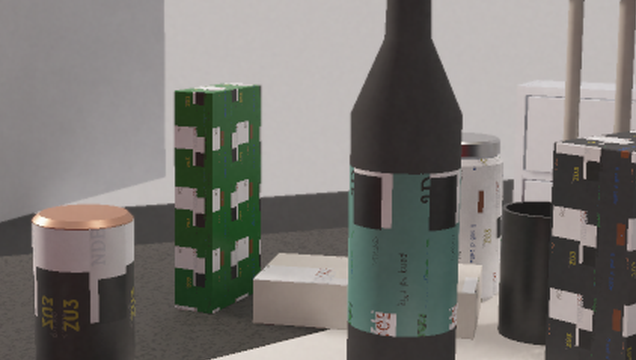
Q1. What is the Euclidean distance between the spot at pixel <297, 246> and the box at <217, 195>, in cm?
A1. Around 27.6 cm.

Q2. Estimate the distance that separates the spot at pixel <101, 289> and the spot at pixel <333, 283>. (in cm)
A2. I get 23.6 cm.

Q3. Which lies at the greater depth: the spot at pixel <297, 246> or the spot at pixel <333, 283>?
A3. That's the spot at pixel <297, 246>.

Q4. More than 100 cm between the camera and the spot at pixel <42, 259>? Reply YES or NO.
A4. NO.

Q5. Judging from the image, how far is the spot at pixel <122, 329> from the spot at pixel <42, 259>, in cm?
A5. approx 6.9 cm

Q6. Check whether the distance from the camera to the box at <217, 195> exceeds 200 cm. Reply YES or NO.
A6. NO.

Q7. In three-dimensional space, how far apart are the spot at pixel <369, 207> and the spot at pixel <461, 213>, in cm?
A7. I'd say 23.2 cm.

